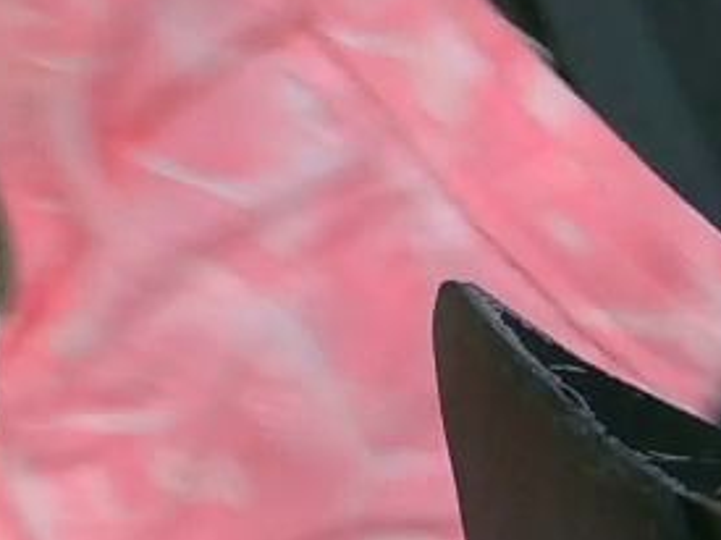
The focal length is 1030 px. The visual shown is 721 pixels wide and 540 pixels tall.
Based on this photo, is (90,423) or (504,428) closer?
(504,428)

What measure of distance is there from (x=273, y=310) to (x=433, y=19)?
0.12 meters

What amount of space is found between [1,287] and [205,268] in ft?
0.26

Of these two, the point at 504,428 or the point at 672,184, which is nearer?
the point at 504,428

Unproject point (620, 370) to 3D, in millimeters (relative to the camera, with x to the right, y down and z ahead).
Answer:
(82, 32, 345)

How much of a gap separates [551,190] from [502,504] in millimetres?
250

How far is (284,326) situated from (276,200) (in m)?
0.04

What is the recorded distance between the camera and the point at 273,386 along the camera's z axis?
345 millimetres

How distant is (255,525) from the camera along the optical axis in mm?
356

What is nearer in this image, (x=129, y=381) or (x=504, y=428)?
(x=504, y=428)

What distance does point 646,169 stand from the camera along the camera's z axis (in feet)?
1.19

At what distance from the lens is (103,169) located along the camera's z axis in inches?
13.76

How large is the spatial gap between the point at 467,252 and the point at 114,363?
12.7 cm

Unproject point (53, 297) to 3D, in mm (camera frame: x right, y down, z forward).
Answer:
(-109, 10, 355)

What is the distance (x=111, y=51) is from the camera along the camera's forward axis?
35.0 cm

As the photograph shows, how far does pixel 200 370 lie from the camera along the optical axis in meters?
0.35

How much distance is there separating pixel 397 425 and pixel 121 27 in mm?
168

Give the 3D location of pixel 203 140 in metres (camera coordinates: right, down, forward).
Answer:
(-0.054, -0.045, 0.347)

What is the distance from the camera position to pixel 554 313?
1.155 ft

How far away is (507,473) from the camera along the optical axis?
11.9cm

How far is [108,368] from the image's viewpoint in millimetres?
347
